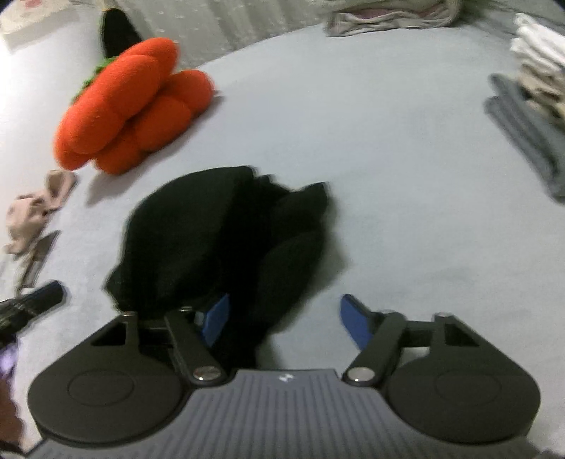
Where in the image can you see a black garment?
[219, 240]

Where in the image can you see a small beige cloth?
(35,208)

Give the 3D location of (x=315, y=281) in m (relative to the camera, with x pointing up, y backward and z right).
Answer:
(-0.040, -0.219, 0.025)

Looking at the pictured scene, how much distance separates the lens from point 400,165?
289mm

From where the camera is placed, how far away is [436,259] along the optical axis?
0.638 feet

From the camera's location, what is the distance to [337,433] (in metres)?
0.040

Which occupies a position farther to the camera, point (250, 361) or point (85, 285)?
point (85, 285)

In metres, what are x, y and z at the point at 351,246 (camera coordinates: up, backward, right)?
(-0.011, -0.233, 0.061)

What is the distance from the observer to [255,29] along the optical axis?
1.813 meters

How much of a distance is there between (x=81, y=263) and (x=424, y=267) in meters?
0.527

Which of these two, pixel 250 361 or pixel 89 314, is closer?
pixel 250 361

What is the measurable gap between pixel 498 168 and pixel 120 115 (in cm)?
62.3

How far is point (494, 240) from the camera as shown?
182 mm

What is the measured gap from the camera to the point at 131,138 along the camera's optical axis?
45.9 centimetres

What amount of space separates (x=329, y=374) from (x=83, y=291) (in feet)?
1.387

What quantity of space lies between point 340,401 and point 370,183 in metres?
0.265

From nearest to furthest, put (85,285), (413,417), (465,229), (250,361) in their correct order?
(413,417), (250,361), (465,229), (85,285)

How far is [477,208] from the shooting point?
21.1 cm

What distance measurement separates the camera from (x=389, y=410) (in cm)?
4.5
